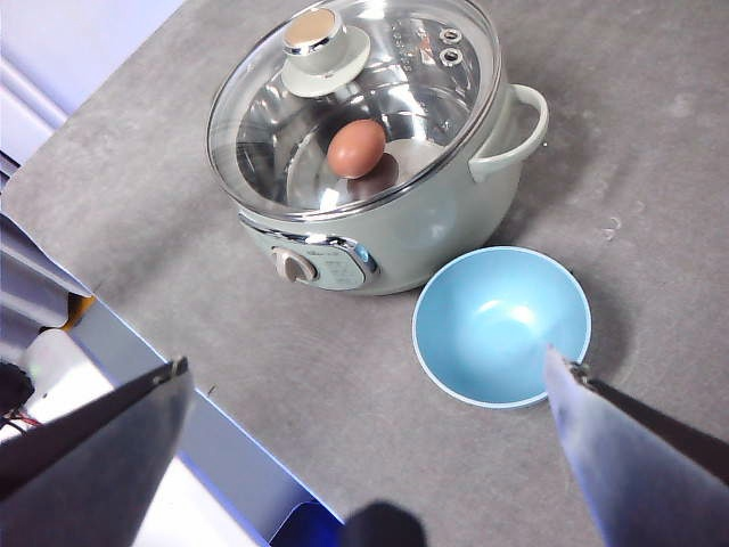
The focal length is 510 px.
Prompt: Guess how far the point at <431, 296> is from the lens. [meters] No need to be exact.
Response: 0.39 m

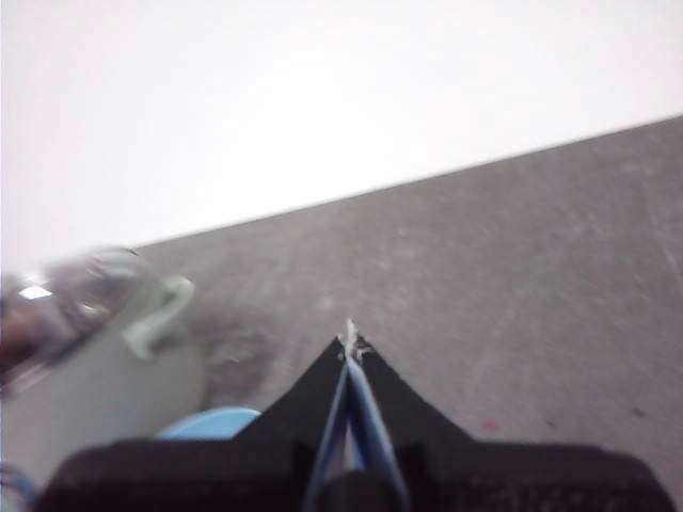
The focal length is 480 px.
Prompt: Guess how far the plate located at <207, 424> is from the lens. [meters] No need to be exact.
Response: 0.33 m

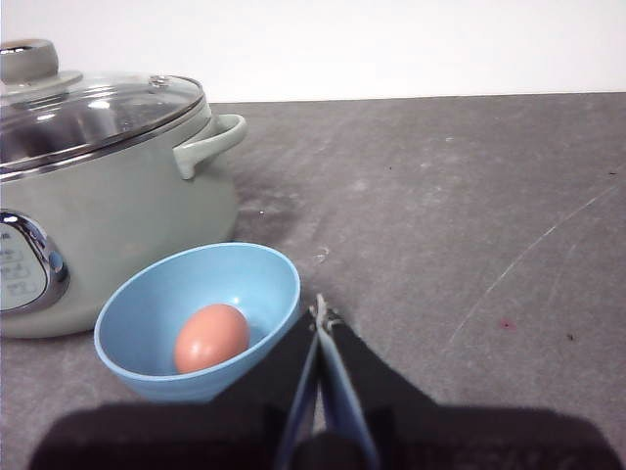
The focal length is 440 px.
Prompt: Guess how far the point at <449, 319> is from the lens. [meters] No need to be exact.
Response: 0.30 m

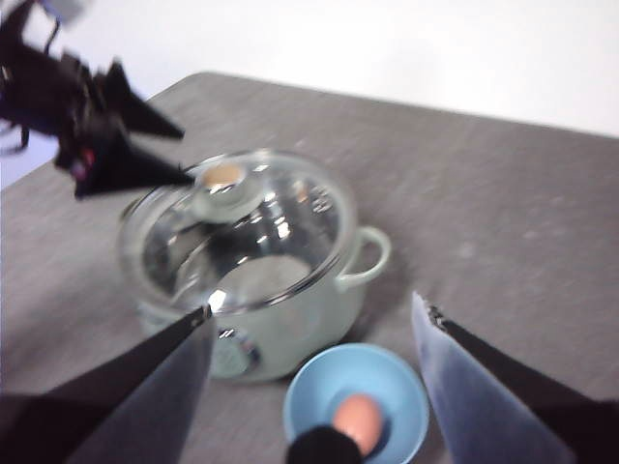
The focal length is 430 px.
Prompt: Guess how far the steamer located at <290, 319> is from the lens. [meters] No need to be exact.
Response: 0.38 m

